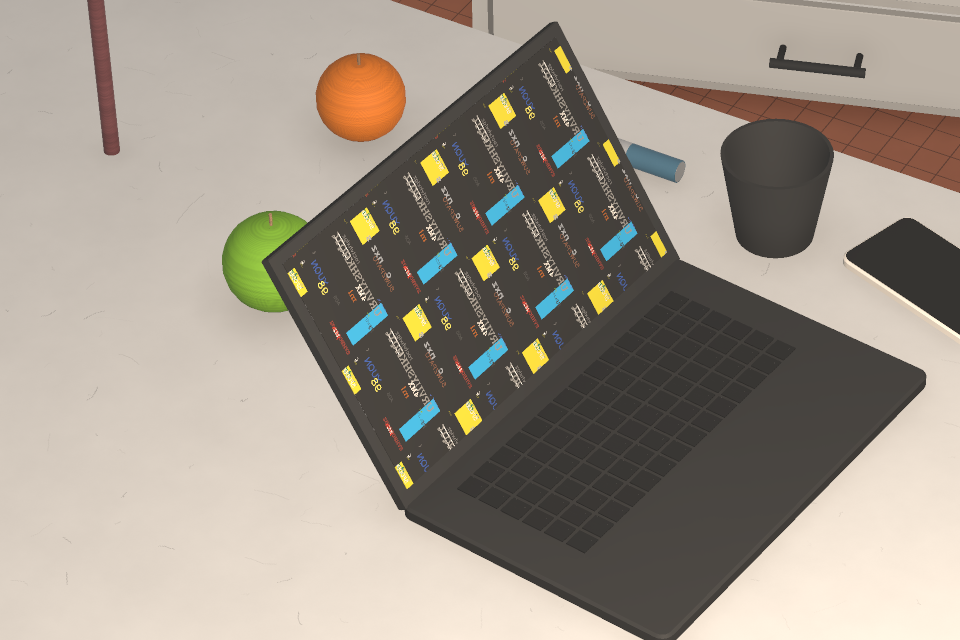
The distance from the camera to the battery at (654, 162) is 10.1 feet.
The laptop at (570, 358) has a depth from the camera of 9.5 feet.
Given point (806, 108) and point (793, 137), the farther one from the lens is point (806, 108).
